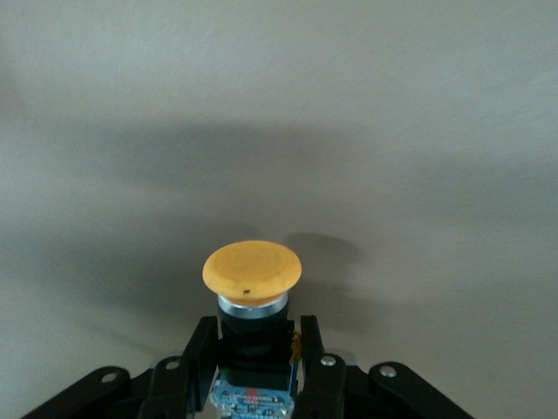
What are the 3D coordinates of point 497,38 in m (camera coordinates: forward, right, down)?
(0.139, 0.090, -0.072)

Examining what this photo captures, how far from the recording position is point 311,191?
0.569ft

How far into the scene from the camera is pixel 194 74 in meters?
0.168

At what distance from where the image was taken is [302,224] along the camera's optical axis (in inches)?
7.01

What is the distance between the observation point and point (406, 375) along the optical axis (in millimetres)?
106

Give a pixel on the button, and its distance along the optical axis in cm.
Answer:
[253,272], 14.1 cm

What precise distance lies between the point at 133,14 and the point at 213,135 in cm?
7.2

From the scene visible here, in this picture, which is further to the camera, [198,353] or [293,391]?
[293,391]

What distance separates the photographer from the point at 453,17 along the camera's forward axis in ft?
0.463

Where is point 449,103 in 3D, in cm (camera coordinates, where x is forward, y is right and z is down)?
(14.9, 7.5, -4.8)

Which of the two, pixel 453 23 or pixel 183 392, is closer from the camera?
pixel 183 392

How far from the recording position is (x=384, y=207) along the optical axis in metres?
0.166

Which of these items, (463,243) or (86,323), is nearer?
(463,243)

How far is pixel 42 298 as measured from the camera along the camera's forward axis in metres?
0.234

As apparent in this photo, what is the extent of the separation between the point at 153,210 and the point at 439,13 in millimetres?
174

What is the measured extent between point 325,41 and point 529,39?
3.27 inches

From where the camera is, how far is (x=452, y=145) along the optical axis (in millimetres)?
153

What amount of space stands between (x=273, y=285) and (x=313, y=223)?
5.2 cm
